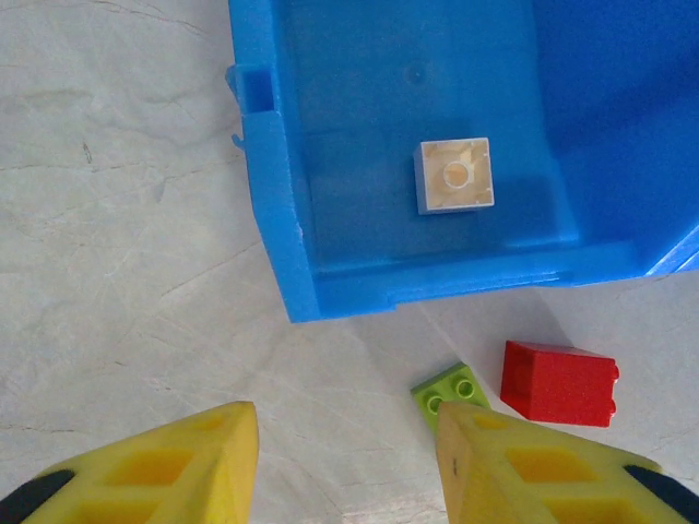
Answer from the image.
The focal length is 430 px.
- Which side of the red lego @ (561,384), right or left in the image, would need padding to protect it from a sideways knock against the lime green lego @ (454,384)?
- Left.
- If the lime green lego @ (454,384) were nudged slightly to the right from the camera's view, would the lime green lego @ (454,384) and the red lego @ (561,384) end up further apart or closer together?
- Closer together.
